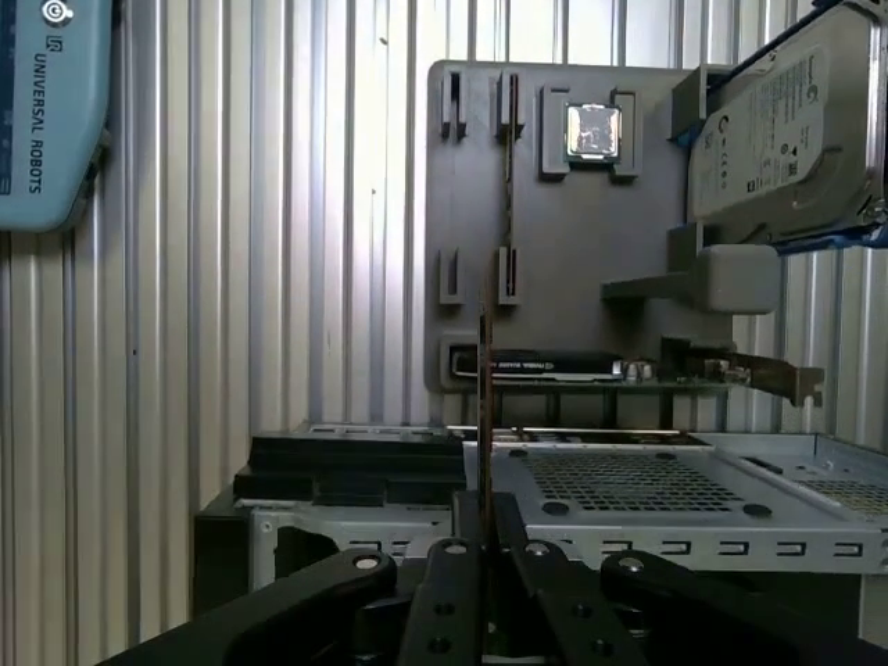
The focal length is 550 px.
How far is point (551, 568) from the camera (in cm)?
10.9
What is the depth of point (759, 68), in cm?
28.7
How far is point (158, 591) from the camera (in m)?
0.361
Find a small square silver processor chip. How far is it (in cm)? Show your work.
Pixel: (593, 124)
Edge pixels: (593, 104), (593, 161)
Apparent size = 161 − 104 = 57 px
Actual size ≈ 3.5 cm
Distance = focal length × actual size / apparent size = 550 × 3.5 / 57 = 33.8 cm
